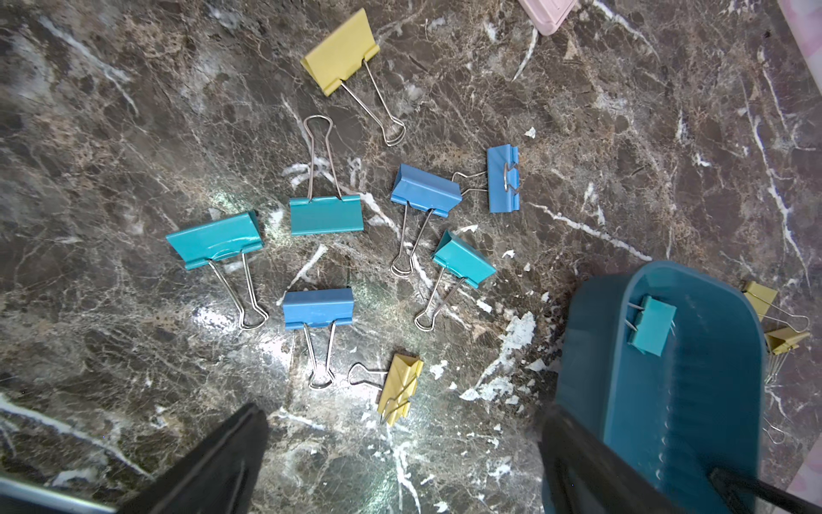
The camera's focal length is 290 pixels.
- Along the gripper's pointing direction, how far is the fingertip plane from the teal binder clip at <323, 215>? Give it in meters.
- Around 0.135 meters to go.
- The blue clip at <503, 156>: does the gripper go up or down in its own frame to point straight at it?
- The gripper should go up.
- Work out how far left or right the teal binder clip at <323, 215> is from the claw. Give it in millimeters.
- 55 millimeters to the left or so.
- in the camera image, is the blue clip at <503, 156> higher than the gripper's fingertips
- Yes.
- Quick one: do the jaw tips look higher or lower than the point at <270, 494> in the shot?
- In the shot, the jaw tips appear higher than the point at <270, 494>.
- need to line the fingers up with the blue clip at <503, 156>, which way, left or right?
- Right, as far as I can tell.
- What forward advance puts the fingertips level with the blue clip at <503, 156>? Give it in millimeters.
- Estimated 180 millimeters.
